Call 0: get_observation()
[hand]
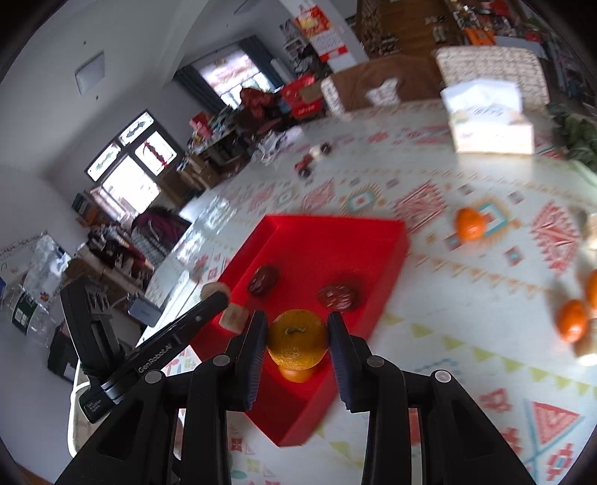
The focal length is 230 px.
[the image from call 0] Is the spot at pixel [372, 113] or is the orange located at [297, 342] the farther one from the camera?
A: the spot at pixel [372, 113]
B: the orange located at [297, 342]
A
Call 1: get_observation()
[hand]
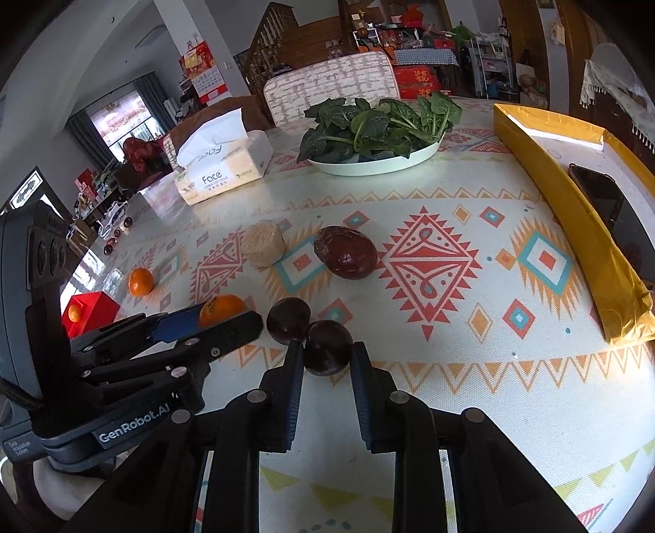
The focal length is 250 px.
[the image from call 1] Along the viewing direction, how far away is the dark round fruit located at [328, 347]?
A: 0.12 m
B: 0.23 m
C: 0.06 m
A
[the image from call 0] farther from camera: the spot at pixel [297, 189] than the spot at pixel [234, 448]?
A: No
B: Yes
B
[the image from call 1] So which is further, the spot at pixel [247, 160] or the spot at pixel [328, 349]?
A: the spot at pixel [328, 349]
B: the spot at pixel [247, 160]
B
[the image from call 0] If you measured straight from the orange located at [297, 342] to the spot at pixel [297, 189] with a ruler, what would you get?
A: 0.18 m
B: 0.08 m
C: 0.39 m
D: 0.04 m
C
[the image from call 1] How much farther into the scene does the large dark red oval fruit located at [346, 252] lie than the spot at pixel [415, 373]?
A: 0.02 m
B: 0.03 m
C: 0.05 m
B
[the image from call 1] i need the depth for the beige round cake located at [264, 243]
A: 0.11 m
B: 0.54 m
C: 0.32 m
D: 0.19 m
D
